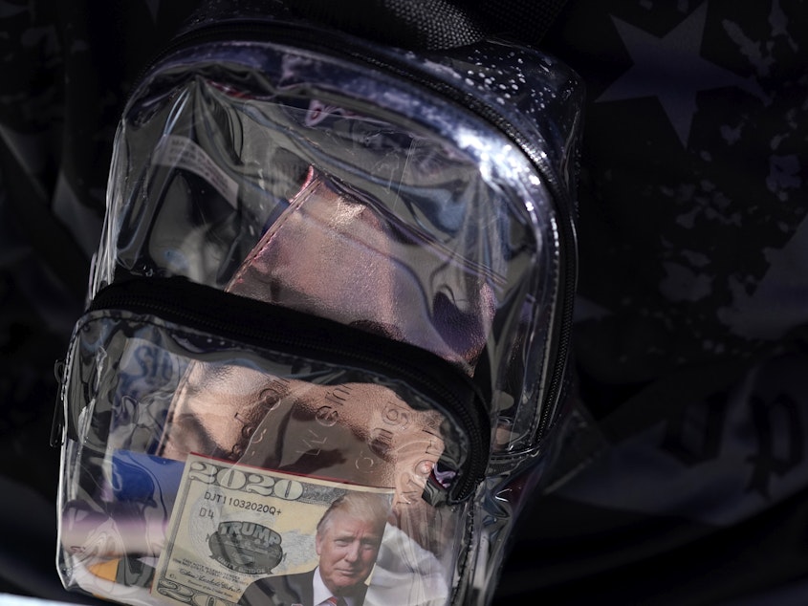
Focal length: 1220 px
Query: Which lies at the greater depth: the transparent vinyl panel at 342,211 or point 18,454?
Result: Point 18,454
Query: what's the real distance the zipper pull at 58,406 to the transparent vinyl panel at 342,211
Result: 6.1 inches
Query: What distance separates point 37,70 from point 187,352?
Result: 7.7 inches
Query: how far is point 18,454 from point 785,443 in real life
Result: 15.3 inches
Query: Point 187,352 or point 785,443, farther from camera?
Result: Point 785,443
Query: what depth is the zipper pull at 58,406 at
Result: 21.3 inches
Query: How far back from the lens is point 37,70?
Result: 23.5 inches
